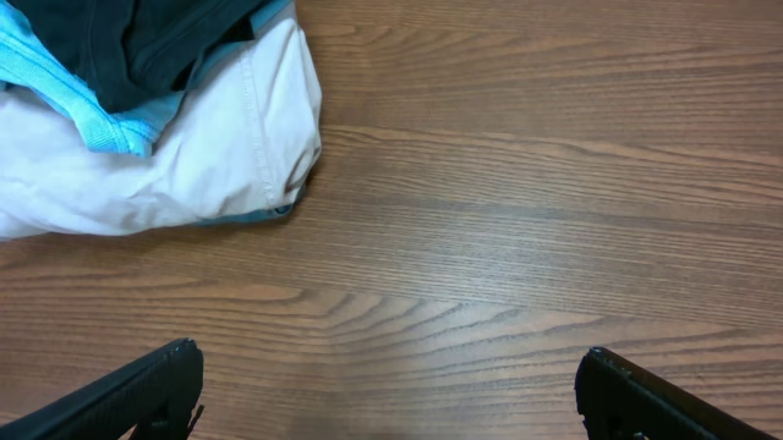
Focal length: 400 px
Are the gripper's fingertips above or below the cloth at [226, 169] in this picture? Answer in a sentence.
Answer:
The gripper's fingertips appear below the cloth at [226, 169] in the picture.
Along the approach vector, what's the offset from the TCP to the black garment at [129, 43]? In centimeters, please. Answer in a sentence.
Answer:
Depth-wise, along the approach, the black garment at [129, 43] lies in front of the fingers by 18.7 cm.
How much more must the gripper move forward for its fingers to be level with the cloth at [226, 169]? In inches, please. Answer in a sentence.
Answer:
The axial distance from the jaws to the cloth at [226, 169] is 8.1 in.
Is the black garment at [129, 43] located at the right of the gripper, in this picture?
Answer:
no
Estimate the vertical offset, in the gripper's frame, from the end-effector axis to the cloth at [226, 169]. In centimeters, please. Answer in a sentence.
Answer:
For the arm to point straight at the cloth at [226, 169], its up/down shift in the gripper frame is 2.1 cm down.
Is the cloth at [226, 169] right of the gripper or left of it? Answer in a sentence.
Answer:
To line up with the cloth at [226, 169], the gripper must shift left.
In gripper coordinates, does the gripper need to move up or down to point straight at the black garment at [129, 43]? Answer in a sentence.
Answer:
In the gripper's own frame, pointing straight at the black garment at [129, 43] requires the gripper to move up.
